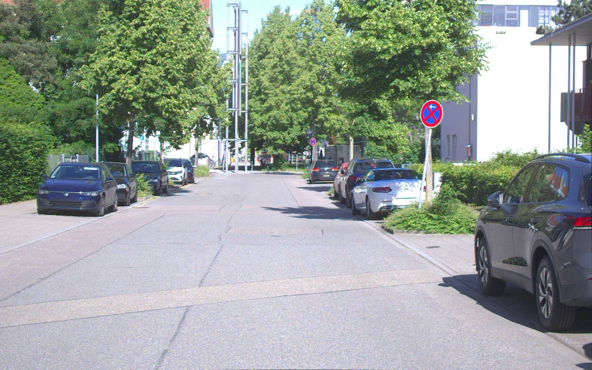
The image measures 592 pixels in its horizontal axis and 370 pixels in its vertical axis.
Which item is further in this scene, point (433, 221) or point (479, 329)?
point (433, 221)

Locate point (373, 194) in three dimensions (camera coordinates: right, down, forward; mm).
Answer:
(2187, 368, 28935)

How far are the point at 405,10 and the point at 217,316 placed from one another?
50.1 feet

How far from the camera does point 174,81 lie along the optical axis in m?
38.5

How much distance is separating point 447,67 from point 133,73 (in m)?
18.0

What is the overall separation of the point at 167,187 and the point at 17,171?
1141 cm

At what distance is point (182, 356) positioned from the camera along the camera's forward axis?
8386 mm

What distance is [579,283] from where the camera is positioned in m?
9.19

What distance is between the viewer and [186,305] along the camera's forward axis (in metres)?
11.3

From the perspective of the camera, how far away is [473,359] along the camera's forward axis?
8.49 meters

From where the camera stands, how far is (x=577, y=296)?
29.9 ft

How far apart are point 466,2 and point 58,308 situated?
15382mm

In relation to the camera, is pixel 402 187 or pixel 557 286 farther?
pixel 402 187

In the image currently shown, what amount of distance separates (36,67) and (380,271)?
4094 cm

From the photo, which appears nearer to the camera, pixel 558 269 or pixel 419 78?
pixel 558 269

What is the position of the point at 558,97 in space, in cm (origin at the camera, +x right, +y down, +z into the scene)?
(1208, -377, 4823)

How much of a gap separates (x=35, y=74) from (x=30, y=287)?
42.1m

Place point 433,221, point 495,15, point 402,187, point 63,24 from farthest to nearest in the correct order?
point 63,24 > point 402,187 > point 495,15 > point 433,221

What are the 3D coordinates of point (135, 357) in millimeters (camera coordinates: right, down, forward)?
(-1260, 1391, 8387)

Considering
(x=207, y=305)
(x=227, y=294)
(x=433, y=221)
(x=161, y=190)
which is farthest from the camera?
(x=161, y=190)

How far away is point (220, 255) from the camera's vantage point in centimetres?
1744

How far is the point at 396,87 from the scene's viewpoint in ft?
80.7

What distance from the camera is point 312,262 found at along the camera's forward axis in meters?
16.5
